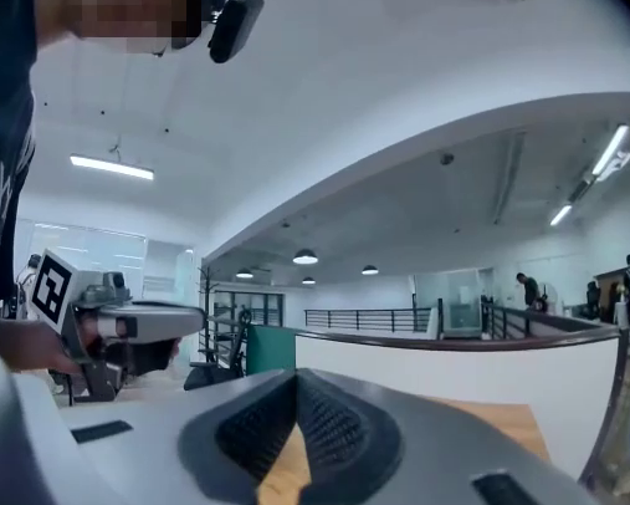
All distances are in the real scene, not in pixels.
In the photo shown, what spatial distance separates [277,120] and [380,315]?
591.2 cm

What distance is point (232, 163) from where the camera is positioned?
3088mm

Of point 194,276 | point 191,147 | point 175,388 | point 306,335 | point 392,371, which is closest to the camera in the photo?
point 392,371

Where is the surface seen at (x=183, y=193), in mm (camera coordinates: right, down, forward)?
(-2595, -1255, 3219)

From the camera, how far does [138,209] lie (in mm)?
2559

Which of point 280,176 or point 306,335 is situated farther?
point 280,176

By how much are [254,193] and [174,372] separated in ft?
10.695

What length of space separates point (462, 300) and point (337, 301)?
4234 mm

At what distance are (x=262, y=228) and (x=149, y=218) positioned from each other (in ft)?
7.865

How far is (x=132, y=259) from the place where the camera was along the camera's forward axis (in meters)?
2.390

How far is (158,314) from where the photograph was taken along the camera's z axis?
0.136 meters

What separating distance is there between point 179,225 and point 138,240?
31.70 inches

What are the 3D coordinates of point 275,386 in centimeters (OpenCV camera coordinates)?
(-2.0, 6.8, 7.9)

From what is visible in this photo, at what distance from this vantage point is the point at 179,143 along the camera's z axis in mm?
2459

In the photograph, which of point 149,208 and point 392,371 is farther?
point 149,208

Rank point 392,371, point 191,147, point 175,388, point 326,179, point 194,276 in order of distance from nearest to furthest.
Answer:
point 392,371
point 326,179
point 175,388
point 191,147
point 194,276

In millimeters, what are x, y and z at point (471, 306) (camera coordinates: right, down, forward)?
(4603, 1427, 4492)

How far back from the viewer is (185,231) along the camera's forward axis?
315.7cm

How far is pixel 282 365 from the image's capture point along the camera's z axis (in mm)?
1312

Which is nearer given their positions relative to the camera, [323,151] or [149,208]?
[323,151]

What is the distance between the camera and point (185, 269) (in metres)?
3.356

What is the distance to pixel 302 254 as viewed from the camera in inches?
148.42

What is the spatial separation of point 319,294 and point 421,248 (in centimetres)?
410.8
